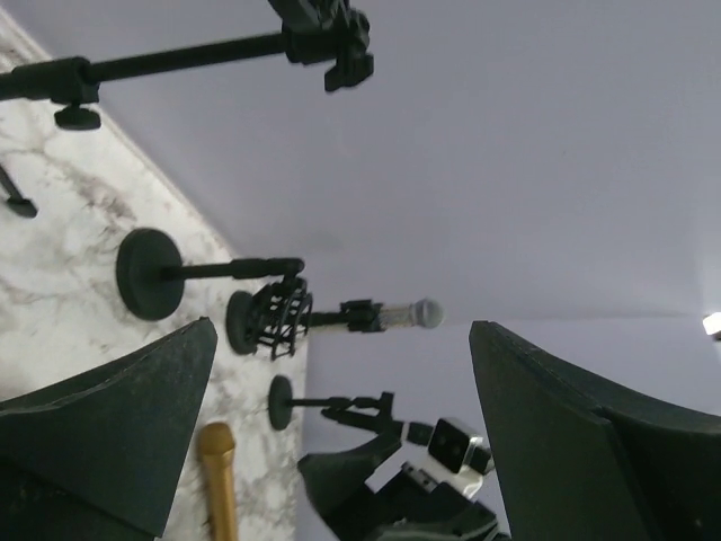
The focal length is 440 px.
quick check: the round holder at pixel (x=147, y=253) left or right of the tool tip left
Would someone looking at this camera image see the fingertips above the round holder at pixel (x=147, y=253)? no
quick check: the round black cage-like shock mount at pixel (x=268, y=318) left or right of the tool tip left
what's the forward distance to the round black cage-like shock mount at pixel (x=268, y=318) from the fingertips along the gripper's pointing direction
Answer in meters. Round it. approx. 0.18 m
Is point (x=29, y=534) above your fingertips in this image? no
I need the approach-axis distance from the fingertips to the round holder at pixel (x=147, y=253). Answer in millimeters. approx. 257 mm
